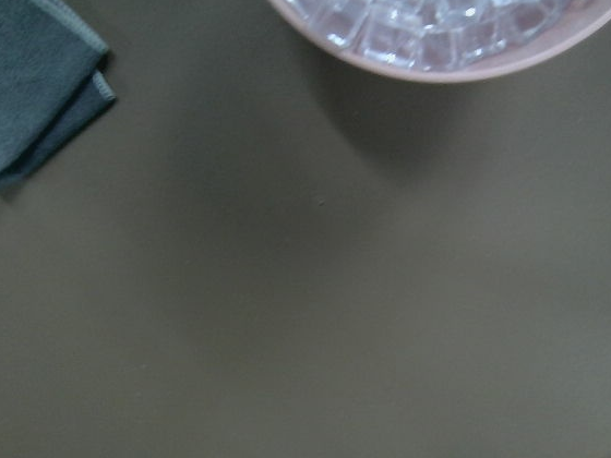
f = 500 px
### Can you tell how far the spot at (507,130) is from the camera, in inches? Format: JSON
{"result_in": 12.2}

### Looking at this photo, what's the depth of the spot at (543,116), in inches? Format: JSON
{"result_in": 12.0}

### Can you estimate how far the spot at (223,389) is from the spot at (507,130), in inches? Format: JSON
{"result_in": 10.2}

